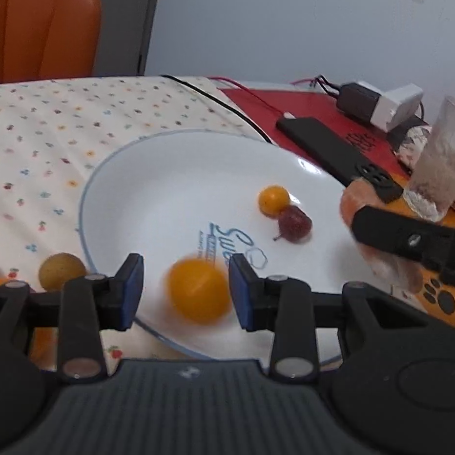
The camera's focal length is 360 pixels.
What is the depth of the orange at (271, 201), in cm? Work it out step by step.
Physical span ≈ 2.6 cm
Opposite edges: (261, 211), (285, 189)
Apparent span = √((285 − 261)² + (211 − 189)²) = 33 px
Distance from the camera = focal length × physical span ÷ apparent span = 360 × 2.6 ÷ 33 = 28.4 cm
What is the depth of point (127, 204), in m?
0.245
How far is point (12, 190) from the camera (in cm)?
25.8
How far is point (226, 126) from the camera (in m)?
0.405
